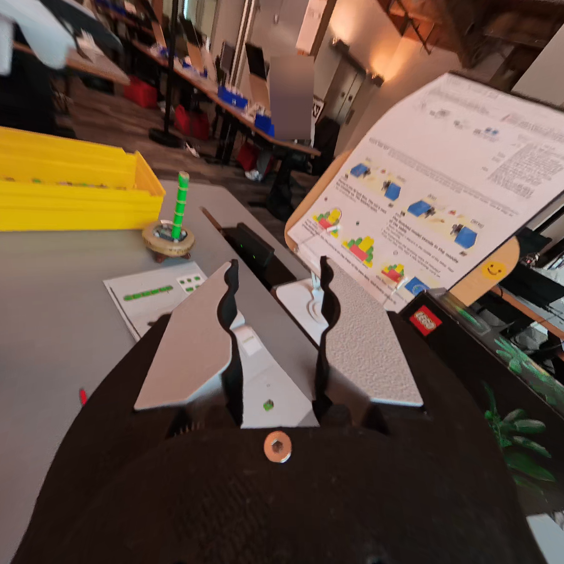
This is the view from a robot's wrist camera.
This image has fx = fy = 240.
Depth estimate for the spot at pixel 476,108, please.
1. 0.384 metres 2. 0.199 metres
1. 0.384 metres
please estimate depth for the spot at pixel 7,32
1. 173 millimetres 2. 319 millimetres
1. 173 millimetres
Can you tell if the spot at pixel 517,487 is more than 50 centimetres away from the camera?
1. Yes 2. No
2. No
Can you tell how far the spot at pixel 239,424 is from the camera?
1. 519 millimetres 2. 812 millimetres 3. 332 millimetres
3. 332 millimetres
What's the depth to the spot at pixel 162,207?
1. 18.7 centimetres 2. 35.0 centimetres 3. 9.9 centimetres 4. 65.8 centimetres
4. 65.8 centimetres
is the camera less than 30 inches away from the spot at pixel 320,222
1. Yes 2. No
1. Yes
